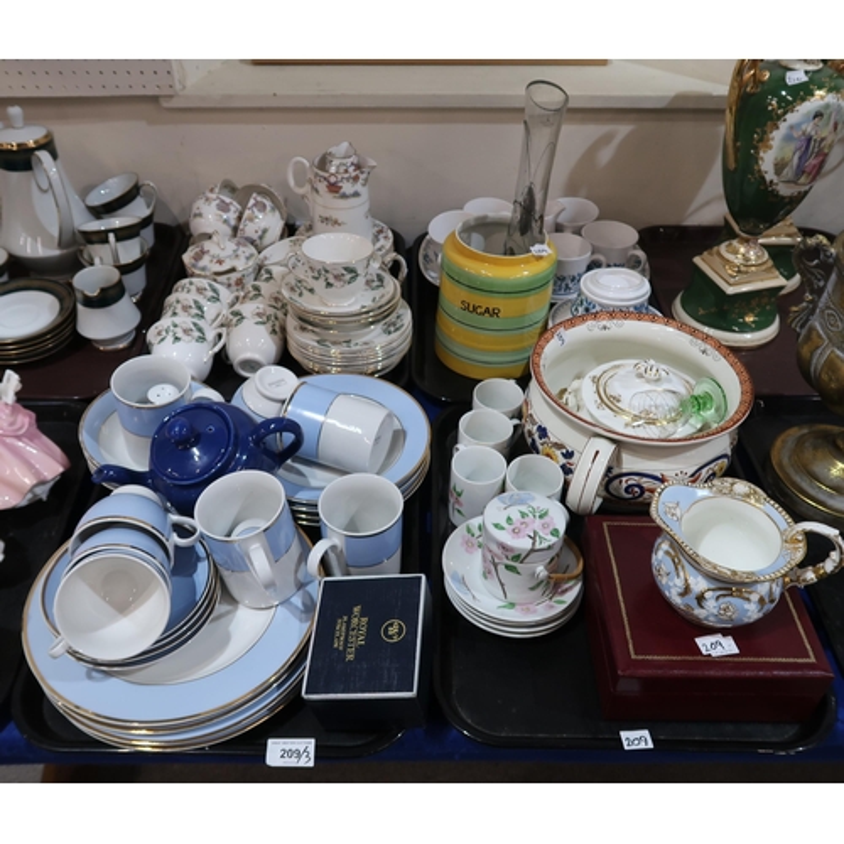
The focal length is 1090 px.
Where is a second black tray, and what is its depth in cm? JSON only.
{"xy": [556, 672], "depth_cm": 104.6}
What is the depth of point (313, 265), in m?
1.222
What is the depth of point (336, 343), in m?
1.266
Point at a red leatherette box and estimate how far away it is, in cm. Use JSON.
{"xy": [672, 652], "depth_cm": 96.8}
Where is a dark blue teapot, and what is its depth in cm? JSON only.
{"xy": [206, 451], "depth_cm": 103.7}
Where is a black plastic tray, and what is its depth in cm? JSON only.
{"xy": [247, 743], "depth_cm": 99.3}
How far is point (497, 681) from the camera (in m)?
1.039
